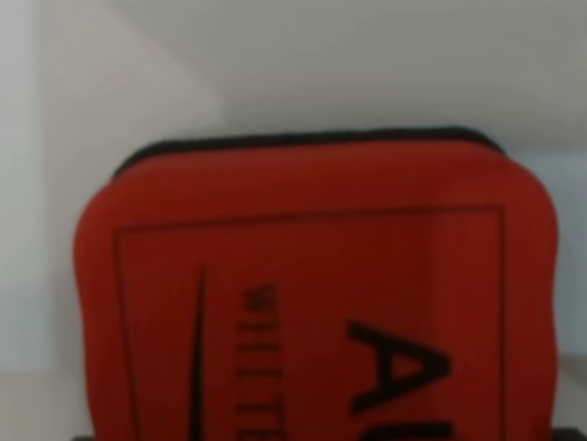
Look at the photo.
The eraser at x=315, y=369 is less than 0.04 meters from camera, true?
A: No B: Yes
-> A: No
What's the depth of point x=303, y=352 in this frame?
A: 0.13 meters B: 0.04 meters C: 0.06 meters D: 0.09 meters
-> D: 0.09 meters
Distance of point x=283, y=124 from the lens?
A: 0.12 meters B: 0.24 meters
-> A: 0.12 meters
